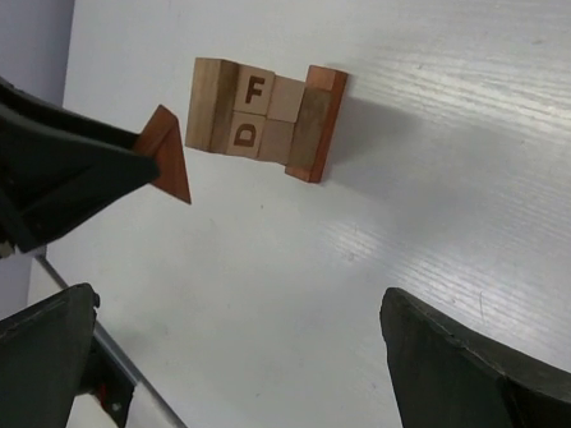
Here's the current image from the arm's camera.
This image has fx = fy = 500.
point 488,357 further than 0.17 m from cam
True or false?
false
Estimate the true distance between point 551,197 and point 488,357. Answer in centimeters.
~23.7 cm
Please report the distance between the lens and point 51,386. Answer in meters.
~0.115 m
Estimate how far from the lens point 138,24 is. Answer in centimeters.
~61.8 cm
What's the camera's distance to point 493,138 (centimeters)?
~31.9 cm
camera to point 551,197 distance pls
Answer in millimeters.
~296 mm
